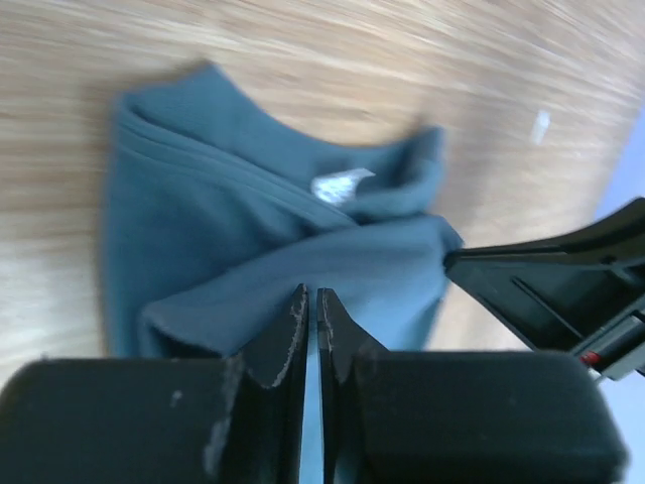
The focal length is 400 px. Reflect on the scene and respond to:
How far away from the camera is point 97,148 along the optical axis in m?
0.13

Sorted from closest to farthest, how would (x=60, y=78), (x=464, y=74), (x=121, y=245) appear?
(x=60, y=78)
(x=121, y=245)
(x=464, y=74)

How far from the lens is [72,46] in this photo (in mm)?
117

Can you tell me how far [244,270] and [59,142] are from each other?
0.08 m

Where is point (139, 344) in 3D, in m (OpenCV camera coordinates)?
(-0.073, 0.040, 0.156)

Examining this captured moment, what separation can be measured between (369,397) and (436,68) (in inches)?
9.10

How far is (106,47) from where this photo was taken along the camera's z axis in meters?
0.12

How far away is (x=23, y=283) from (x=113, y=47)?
8.4 centimetres

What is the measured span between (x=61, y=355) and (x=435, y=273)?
18.7 cm

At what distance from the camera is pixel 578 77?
360 millimetres

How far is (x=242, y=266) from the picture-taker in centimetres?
16.9

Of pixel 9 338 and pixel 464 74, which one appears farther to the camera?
pixel 464 74

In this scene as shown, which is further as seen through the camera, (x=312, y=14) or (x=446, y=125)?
(x=446, y=125)

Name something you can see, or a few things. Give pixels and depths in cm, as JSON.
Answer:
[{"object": "cloth", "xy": [222, 231], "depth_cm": 16.6}]

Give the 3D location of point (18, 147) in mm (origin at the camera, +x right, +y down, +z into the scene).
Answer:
(-92, -29, 118)

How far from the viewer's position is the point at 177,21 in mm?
132

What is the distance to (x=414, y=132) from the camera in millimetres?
237

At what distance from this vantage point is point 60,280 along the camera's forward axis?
14.0 cm
